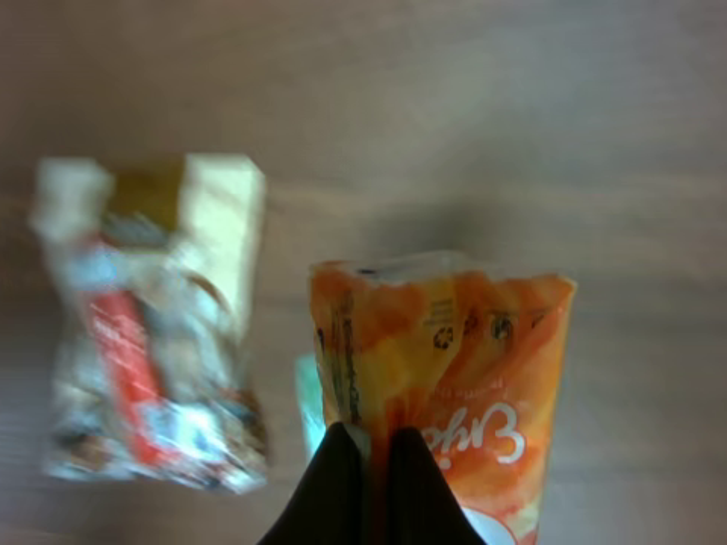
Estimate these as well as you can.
What's the camera depth reading for the spot at (655, 177)?
A: 13 centimetres B: 26 centimetres C: 55 centimetres
=> B
What distance separates the spot at (683, 473) from the camera?
A: 53 centimetres B: 29 centimetres
=> B
what is distance of the spot at (53, 129) to the camera
A: 13 centimetres B: 21 centimetres C: 8 centimetres D: 34 centimetres
=> D
Compare the spot at (706, 50) with the spot at (229, 96): which one is closer to the camera?
A: the spot at (229, 96) B: the spot at (706, 50)
=> B
How far is the spot at (479, 232) from where the picture was taken?
A: 130 centimetres B: 29 centimetres C: 79 centimetres D: 48 centimetres
=> B
The spot at (168, 109) is how far from the camera?
A: 47 centimetres B: 69 centimetres C: 32 centimetres D: 100 centimetres
=> C
Give an estimate of the distance between the spot at (479, 232) and the spot at (229, 96).
A: 29 centimetres B: 11 centimetres C: 46 centimetres D: 18 centimetres
=> D
